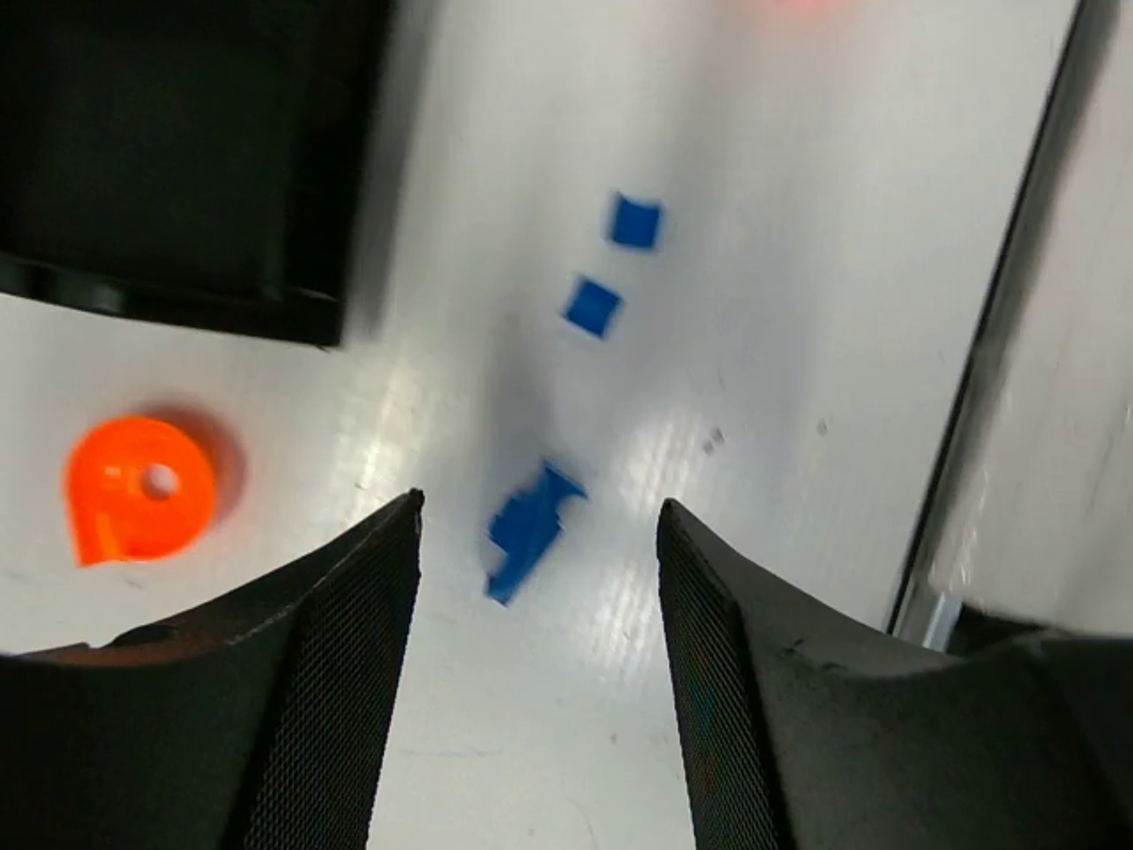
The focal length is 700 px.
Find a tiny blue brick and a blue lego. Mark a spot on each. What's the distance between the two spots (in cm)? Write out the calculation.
Tiny blue brick: pixel (592, 309), depth ≈ 23.9 cm
Blue lego: pixel (524, 530), depth ≈ 23.0 cm
Offset across the image ≈ 7.8 cm
Depth offset = 23.9 - 23.0 = 0.9 cm
Total distance = √(offset across the image² + depth offset²) = √(7.8² + 0.9²) = 7.9 cm
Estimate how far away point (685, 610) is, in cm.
11.4
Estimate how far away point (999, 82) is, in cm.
24.0
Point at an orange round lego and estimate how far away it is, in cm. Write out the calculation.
Pixel: (138, 479)
Edges: (68, 495), (214, 480)
Size in the image = √((214 - 68)² + (495 - 480)²) = 147 px
Actual size ≈ 4.7 cm
Depth = focal length × actual size / size in the image = 700 × 4.7 / 147 = 22.4 cm
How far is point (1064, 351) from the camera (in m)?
0.25
